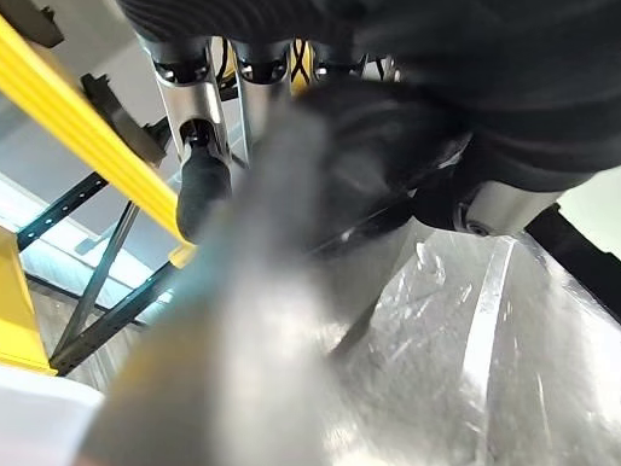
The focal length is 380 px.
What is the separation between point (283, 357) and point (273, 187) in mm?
37

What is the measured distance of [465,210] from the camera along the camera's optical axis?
0.10 meters

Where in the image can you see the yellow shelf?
[28, 80]

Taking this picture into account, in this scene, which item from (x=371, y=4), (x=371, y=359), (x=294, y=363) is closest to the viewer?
(x=371, y=4)

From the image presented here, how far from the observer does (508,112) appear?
0.06 metres

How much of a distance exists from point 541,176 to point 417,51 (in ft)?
0.13

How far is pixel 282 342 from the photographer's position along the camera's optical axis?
0.08m

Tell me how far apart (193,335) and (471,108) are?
64 millimetres

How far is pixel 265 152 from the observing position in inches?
3.54

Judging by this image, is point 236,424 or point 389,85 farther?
point 389,85

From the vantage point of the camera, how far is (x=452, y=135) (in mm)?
86

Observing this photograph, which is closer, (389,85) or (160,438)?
(160,438)

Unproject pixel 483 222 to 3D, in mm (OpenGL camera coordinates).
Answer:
(43, 2, -98)

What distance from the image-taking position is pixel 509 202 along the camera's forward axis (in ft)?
0.30

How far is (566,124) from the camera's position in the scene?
6.4cm

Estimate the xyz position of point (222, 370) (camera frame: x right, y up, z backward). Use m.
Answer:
(-0.016, -0.025, -0.066)

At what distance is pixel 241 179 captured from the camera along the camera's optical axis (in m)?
0.09

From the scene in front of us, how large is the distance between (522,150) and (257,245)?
0.05 m
